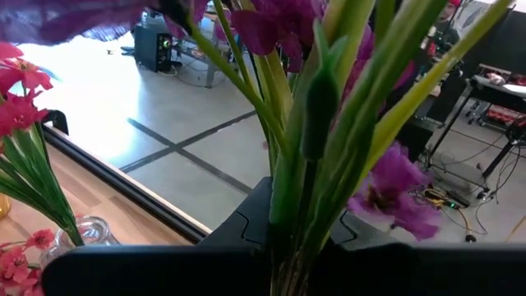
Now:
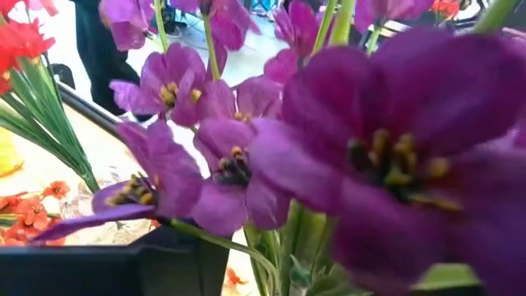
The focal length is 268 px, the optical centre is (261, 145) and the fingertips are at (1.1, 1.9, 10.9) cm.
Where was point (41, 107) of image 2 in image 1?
[29, 166]
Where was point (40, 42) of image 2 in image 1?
[34, 113]
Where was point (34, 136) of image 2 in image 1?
[19, 193]
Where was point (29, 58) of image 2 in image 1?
[22, 128]
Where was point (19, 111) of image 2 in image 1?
[7, 171]
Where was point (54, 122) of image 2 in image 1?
[40, 178]
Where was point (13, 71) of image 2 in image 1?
[7, 138]
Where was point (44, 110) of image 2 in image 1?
[32, 168]
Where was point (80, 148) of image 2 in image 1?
[65, 202]
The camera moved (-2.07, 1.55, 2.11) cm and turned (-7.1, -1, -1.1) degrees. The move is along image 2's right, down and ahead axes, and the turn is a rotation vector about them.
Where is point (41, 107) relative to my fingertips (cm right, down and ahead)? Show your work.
In image 1: (29, 166)
Lens distortion: small, but the shift is too small to rely on once the turn is undone
Depth by eye ≈ 19.8 cm
Right of the camera ≈ -16.5 cm
Down from the camera ≈ -2.9 cm
Offset = (right, down, depth) − fingertips = (-16.5, -2.9, 19.8) − (1.1, 1.9, 10.9) = (-17.6, -4.8, 8.9) cm
Would closing now pinch that exact spot? no
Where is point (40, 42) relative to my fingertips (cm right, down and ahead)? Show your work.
In image 1: (34, 113)
Lens distortion: small
Corrected for the turn = (34, 113) rotated by (7.1, 1, 1.1) degrees = (38, 75)
Parallax in y = 75 − 42 = 33 px
Pixels from centre = 75 − 145 = -70 px
Depth = (focal length × move down − pixels from centre × move ahead) ÷ parallax = (268 × 1.55 − (-70) × 2.11) ÷ 33 = (415.4 − (-147.7)) ÷ 33 = 563.1 ÷ 33 = 17.1 cm
Right of the camera ≈ -14.3 cm
Down from the camera ≈ -6.7 cm
Offset = (right, down, depth) − fingertips = (-14.3, -6.7, 17.1) − (1.1, 1.9, 10.9) = (-15.4, -8.6, 6.2) cm
Would closing now pinch that exact spot? no
